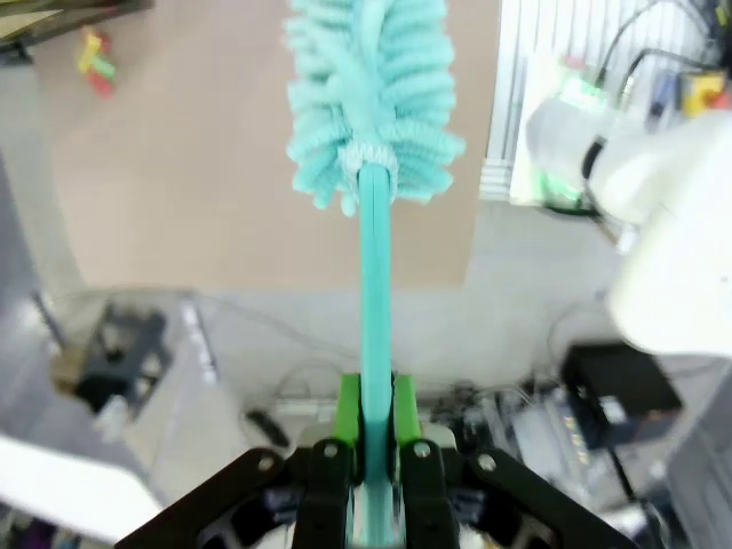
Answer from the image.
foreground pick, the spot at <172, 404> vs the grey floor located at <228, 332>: the grey floor located at <228, 332>
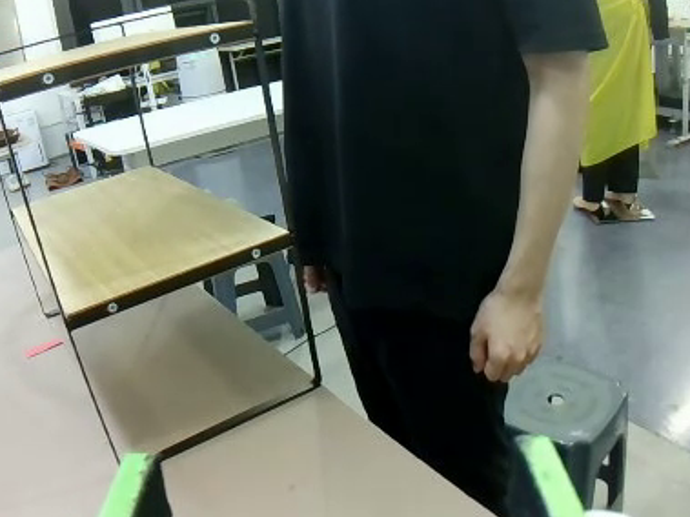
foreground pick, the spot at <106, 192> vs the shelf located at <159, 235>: the shelf located at <159, 235>
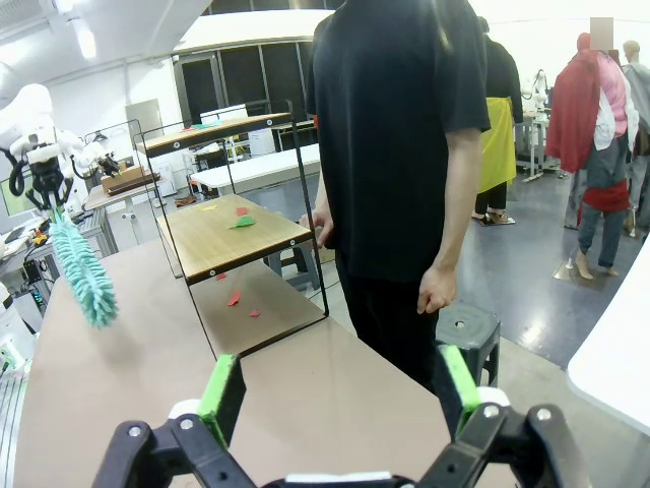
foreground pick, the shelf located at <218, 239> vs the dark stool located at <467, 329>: the shelf
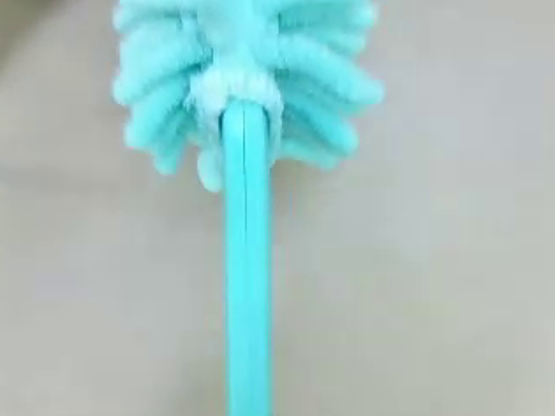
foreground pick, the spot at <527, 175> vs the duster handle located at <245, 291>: the duster handle located at <245, 291>
